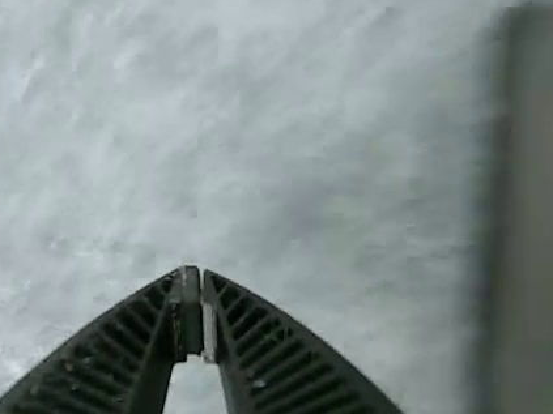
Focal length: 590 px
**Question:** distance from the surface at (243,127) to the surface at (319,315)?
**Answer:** Roughly 2.5 inches in a straight line.

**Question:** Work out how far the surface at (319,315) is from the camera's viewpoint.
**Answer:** That's 7.6 inches.

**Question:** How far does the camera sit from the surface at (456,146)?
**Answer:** I'd estimate 7.6 inches.

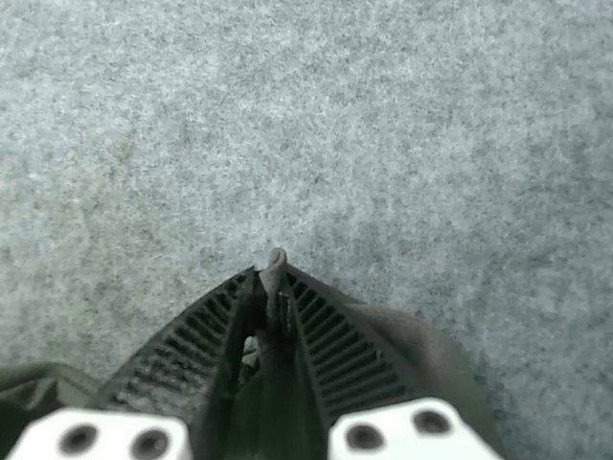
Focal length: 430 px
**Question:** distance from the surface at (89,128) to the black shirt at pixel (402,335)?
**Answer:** Roughly 5.1 inches in a straight line.

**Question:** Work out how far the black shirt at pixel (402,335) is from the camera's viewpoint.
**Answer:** That's 4.8 inches.

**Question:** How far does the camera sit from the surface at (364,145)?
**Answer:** I'd estimate 5.5 inches.

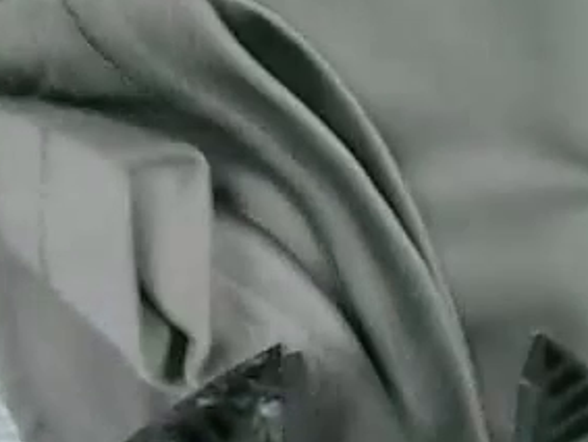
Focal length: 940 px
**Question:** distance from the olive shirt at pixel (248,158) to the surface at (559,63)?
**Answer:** Roughly 2.1 inches in a straight line.

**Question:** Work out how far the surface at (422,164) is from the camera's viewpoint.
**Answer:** That's 6.1 inches.

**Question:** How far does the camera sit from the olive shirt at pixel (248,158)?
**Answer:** I'd estimate 6.2 inches.

